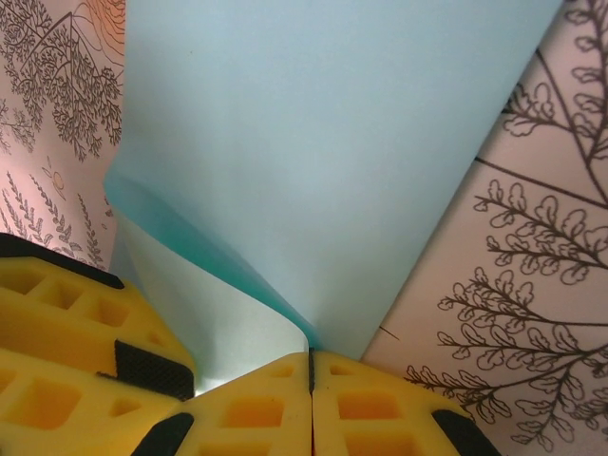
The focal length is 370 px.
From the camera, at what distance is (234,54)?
0.262 ft

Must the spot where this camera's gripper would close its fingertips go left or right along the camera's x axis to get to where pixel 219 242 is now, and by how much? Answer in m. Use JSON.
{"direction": "left", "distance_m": 0.025}

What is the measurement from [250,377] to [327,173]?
0.146 ft

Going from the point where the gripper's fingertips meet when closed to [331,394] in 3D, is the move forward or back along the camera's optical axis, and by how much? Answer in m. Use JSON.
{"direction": "back", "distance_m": 0.025}

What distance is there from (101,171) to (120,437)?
8.9 cm

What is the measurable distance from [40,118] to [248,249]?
0.11m

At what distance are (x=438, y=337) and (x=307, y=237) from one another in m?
0.03

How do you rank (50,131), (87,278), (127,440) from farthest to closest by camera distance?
(50,131) → (87,278) → (127,440)

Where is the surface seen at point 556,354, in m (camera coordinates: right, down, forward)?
(0.041, 0.021, 0.060)

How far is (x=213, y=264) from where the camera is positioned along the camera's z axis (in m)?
0.10

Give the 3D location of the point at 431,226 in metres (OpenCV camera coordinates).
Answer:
(0.022, 0.000, 0.066)

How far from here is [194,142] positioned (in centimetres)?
9.5

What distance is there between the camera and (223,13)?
78 millimetres

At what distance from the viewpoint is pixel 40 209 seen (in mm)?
172

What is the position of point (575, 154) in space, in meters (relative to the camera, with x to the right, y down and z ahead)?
(0.037, -0.010, 0.051)

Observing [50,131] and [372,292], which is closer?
[372,292]

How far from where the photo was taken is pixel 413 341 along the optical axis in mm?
76

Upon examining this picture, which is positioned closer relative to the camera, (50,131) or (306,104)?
(306,104)

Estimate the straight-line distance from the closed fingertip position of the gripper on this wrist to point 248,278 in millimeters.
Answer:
28

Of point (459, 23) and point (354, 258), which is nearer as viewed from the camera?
point (459, 23)

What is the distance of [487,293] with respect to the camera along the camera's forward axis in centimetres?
6.4

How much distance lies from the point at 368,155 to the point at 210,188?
0.04 metres

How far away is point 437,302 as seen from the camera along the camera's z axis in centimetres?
7.0

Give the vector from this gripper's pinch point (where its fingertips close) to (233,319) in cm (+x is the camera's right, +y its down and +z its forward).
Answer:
(-2.1, -1.0, 0.9)

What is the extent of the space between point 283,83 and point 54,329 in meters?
0.08

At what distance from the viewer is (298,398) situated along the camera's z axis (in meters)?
0.07

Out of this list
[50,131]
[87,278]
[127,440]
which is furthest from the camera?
[50,131]
